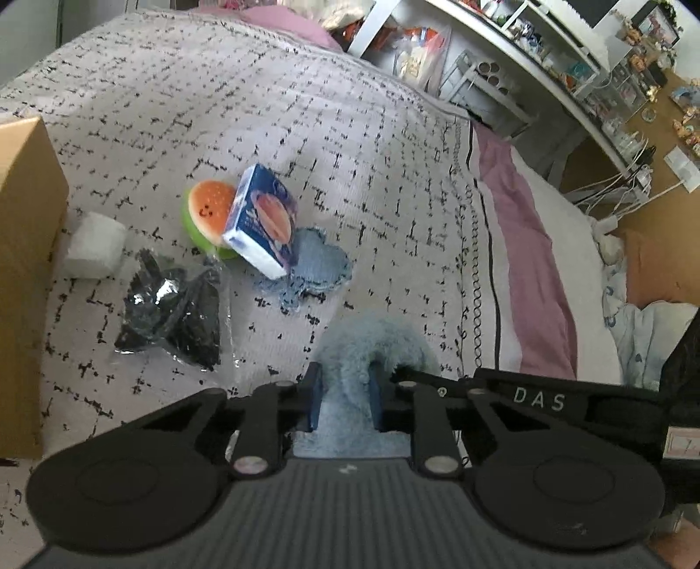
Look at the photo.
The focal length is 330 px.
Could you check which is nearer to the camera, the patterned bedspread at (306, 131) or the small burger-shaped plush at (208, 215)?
the small burger-shaped plush

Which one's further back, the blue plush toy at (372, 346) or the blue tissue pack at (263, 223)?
the blue tissue pack

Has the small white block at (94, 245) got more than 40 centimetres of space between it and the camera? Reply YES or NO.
NO

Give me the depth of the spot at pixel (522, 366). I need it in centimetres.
around 31 centimetres

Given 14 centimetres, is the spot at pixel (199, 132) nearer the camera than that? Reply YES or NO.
NO

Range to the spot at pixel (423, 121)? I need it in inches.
around 19 inches

